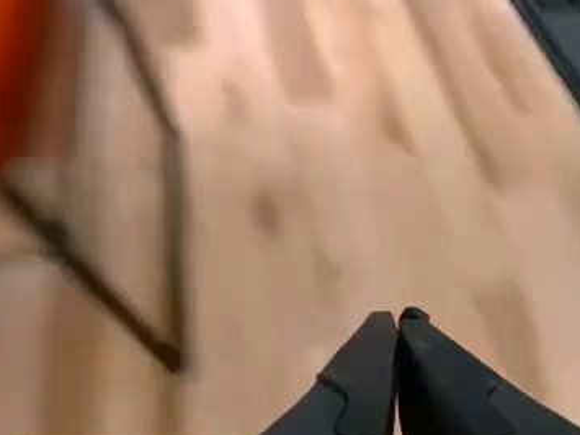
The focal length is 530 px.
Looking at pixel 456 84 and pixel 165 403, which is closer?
pixel 165 403

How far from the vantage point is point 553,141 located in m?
0.391

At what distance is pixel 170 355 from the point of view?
333 millimetres

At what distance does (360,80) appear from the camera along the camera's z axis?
0.461 metres

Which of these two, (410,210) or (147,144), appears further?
(147,144)

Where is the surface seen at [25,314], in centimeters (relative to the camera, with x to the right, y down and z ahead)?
(-17.3, 6.4, 36.6)

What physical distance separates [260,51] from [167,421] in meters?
0.333

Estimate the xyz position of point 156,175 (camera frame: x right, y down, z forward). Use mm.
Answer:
(-101, -32, 425)

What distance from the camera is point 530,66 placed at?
17.48 inches

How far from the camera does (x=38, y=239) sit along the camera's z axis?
0.212m

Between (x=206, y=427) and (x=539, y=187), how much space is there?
277mm

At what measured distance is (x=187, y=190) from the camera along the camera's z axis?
413 mm

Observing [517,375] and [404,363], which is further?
[517,375]

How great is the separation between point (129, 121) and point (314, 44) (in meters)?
0.178

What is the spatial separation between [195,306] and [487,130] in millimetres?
258

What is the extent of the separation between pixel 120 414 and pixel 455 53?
0.390 m

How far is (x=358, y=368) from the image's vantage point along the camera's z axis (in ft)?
0.247

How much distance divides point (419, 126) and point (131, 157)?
230 mm

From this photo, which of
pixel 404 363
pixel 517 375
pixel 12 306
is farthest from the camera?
pixel 12 306

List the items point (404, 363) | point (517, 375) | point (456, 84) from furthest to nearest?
point (456, 84) → point (517, 375) → point (404, 363)

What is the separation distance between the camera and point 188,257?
377 millimetres

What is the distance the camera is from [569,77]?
1.400 feet

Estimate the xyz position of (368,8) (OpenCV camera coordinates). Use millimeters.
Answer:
(78, -203, 521)
